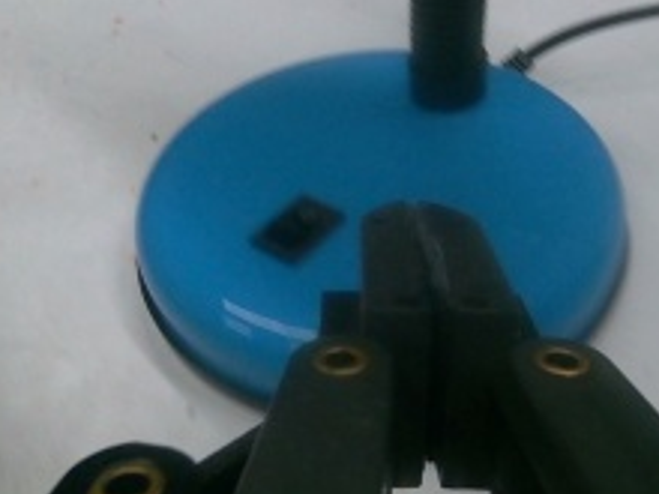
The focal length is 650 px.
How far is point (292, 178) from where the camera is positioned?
0.590ft

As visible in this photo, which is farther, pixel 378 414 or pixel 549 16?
pixel 549 16

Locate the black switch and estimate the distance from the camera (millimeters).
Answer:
[298,229], 165 millimeters

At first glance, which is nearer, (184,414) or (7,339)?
(184,414)

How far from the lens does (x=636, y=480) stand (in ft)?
0.177

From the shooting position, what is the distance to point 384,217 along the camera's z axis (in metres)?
0.103

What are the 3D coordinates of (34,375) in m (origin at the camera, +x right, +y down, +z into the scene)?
(-0.077, 0.034, 0.173)

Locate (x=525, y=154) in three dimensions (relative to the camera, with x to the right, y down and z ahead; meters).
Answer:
(0.055, -0.026, 0.178)

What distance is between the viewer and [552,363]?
0.073m

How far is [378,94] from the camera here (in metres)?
0.206

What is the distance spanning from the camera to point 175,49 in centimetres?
29.4

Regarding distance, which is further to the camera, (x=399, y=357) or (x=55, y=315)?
(x=55, y=315)

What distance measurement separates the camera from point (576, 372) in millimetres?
70

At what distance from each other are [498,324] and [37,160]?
0.697 ft

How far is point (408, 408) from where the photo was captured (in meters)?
0.081

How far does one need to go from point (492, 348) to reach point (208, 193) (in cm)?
11.9

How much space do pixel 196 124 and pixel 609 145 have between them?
0.138 meters

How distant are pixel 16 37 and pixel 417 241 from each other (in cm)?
28.9
